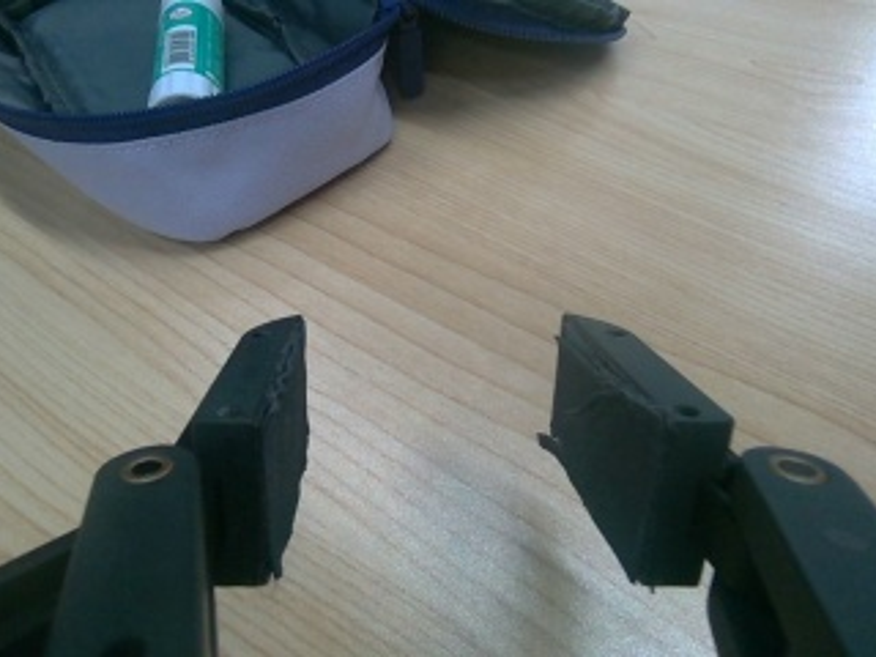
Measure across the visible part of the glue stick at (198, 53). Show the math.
True size ≈ 2.3 cm
Edges: (157, 53), (223, 53)
Size in pixels = 223 - 157 = 66 px
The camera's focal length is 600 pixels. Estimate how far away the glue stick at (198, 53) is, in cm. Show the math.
Depth = focal length · true size / size in pixels = 600 · 2.3 / 66 = 20.9 cm
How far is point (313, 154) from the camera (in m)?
0.179
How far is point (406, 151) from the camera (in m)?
0.209
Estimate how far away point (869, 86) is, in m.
0.208
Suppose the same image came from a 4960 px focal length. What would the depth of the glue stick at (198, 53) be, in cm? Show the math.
Depth = focal length · true size / size in pixels = 4960 · 2.3 / 66 = 172.8 cm
